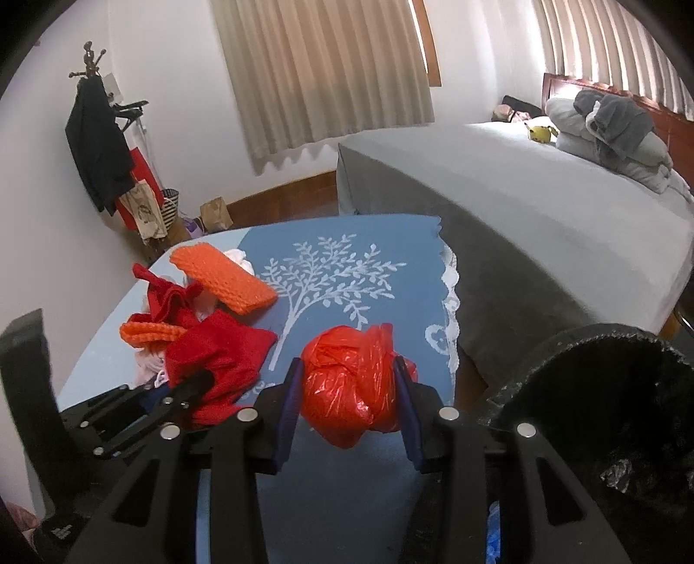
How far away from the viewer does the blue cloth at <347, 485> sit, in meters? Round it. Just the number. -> 0.14
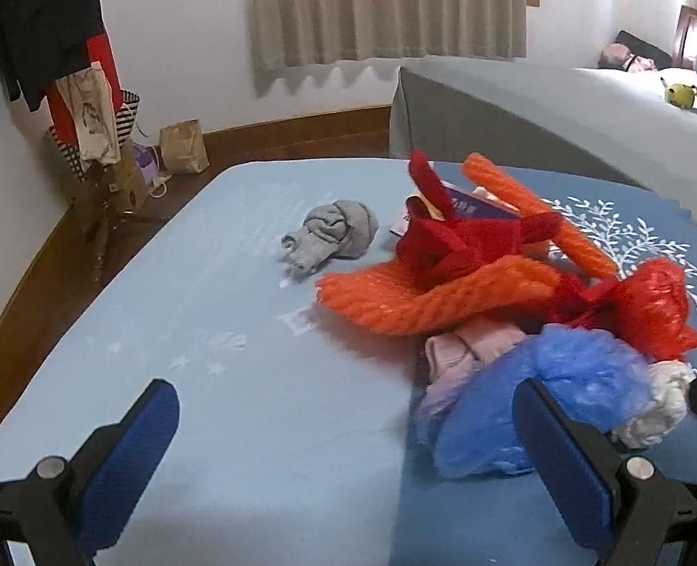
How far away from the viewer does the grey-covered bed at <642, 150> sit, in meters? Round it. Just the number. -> 0.66
